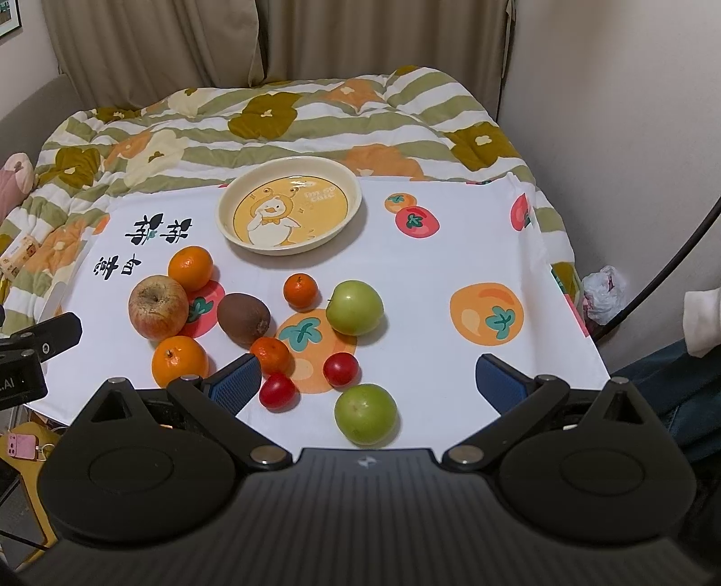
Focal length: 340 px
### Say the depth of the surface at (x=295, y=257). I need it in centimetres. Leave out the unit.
41.1

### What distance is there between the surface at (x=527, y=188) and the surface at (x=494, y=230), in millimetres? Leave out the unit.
357

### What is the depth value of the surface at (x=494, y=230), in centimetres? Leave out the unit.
44.2

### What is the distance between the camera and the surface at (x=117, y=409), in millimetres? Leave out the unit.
71

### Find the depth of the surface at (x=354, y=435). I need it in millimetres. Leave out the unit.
252

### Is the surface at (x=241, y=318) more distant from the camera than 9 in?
Yes.

